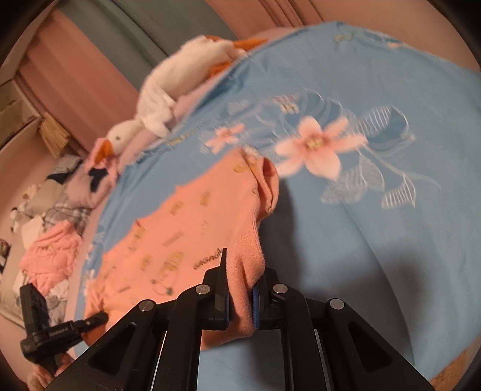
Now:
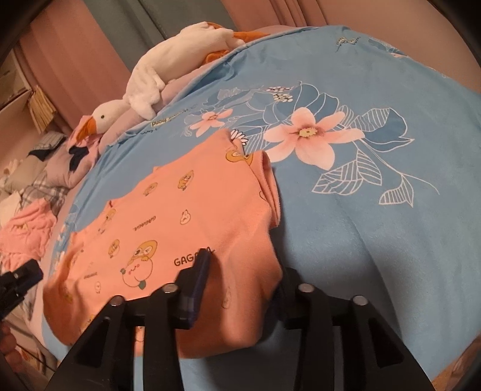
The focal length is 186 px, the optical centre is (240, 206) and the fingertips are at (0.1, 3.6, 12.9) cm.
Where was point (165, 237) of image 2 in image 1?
[191, 249]
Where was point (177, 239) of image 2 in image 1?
[203, 249]
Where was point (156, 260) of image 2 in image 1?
[183, 268]
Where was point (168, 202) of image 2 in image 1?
[194, 219]
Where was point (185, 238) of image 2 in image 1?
[211, 250]
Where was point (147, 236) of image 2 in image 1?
[175, 249]
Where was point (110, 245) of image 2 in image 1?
[142, 261]
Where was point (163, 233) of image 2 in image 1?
[190, 245]
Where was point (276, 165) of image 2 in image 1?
[289, 179]
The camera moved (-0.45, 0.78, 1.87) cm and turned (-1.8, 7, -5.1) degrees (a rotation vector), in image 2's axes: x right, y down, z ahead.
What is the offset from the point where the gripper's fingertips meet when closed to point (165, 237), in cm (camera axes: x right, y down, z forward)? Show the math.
In image 1: (191, 249)
Lens distortion: small
With the camera's turn undone = (191, 249) rotated by (1.8, -7, 5.1) degrees = (163, 239)
Disparity in x = 163 - 165 = -2 px, too small to triangulate
Depth ≈ 15.1 cm
Right of the camera ≈ -6.4 cm
Down from the camera ≈ 2.7 cm
From the fingertips = (right, down, depth) - fingertips = (-6.4, 2.7, 15.1) - (0.1, 3.6, 12.9) = (-6.5, -0.9, 2.2) cm
Would closing now pinch that exact spot? no
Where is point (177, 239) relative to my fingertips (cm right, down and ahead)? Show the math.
In image 1: (203, 249)
Lens distortion: small
With the camera's turn undone = (203, 249) rotated by (1.8, -7, 5.1) degrees = (175, 240)
Disparity in x = 175 - 177 = -2 px, too small to triangulate
Depth ≈ 14.3 cm
Right of the camera ≈ -5.0 cm
Down from the camera ≈ 2.6 cm
From the fingertips = (right, down, depth) - fingertips = (-5.0, 2.6, 14.3) - (0.1, 3.6, 12.9) = (-5.1, -1.0, 1.4) cm
Would closing now pinch that exact spot? no
